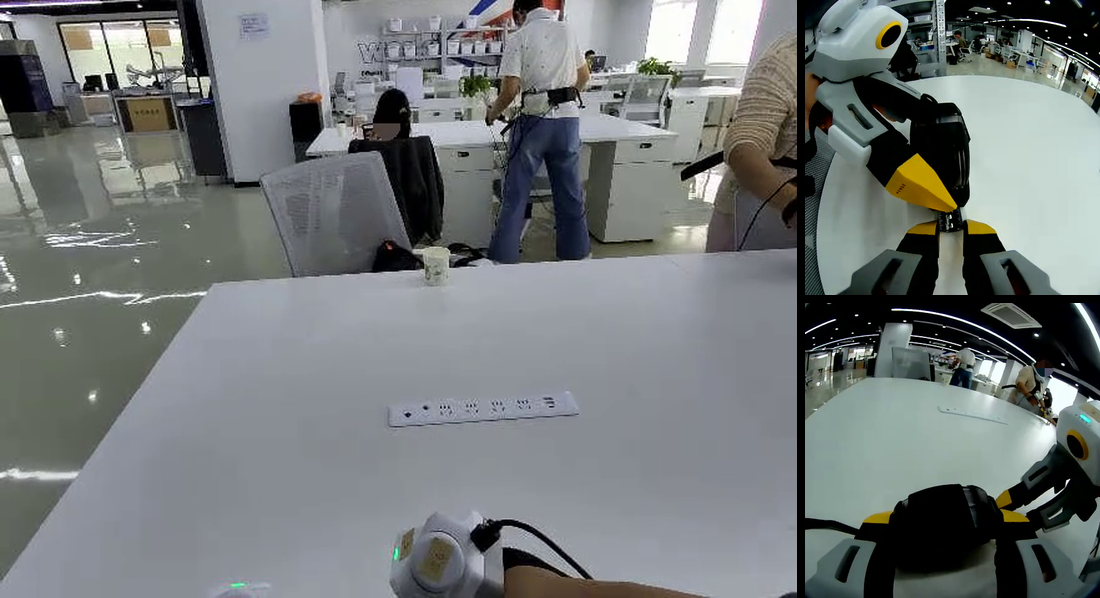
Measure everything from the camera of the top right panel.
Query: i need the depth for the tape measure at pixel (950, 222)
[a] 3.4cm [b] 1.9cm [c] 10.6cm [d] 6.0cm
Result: [c]
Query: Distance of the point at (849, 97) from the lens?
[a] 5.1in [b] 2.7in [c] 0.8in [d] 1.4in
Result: [b]
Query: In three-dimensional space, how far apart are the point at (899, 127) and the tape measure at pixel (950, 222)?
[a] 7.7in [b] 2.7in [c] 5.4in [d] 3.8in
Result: [a]
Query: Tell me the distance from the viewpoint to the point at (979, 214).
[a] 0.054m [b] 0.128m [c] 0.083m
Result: [b]
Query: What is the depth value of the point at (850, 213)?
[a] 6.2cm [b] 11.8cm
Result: [b]
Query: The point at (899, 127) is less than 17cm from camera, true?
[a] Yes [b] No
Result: [b]
